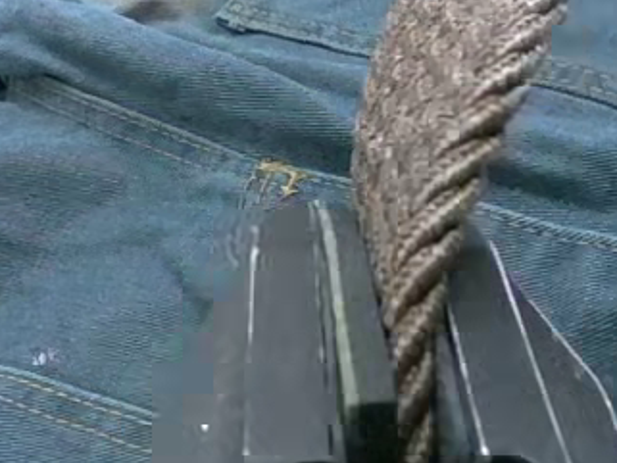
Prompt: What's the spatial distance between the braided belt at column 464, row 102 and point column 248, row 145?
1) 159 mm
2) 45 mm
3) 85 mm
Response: 1)

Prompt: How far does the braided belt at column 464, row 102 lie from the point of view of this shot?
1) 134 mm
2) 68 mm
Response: 2)

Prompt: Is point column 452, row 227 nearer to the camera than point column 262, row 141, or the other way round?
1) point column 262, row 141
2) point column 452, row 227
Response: 2)

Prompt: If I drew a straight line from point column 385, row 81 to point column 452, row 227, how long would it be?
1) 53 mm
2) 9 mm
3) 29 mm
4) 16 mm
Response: 3)

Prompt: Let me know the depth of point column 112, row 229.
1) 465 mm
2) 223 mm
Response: 2)

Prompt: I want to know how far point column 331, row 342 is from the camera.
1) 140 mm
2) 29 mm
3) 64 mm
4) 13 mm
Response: 3)

